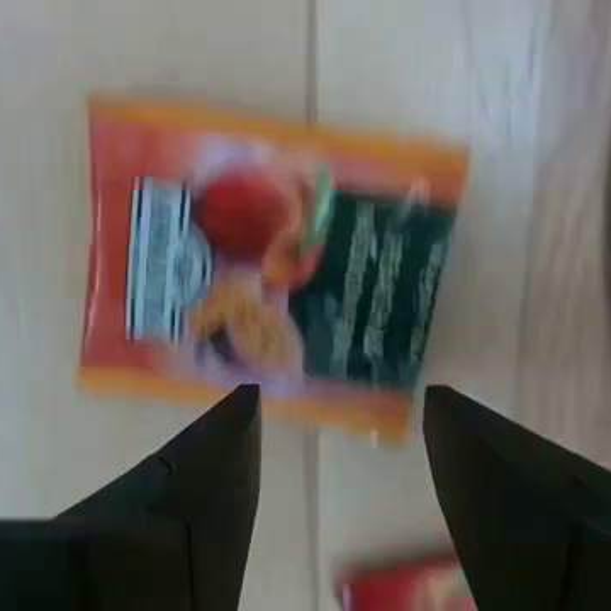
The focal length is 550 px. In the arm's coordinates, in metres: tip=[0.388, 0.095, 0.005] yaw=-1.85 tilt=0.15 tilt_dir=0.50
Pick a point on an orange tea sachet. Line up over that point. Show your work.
Orange tea sachet: pixel (272, 269)
Going straight down, the gripper lands at: (343, 384)
Gap right in the picture ≈ -0.015 m
Gap up in the picture ≈ 0.025 m
Picture right, in the arm's axes = (cos(yaw), sin(yaw)) = (cos(-1.85), sin(-1.85)) = (-0.276, -0.961)
Picture up, in the arm's axes = (-sin(yaw), cos(yaw)) = (0.961, -0.276)
Move = gap right × picture right + gap up × picture up = -0.015 × (-0.276, -0.961) + 0.025 × (0.961, -0.276) = (0.028, 0.008) m
New position = tip + move = (0.388, 0.095) + (0.028, 0.008) = (0.416, 0.103) m
Distance to move = √(0.028² + 0.008²) = 0.029 m
Lined up before moving (within 0.02 m)? 0.029 ≥ 0.02, so no
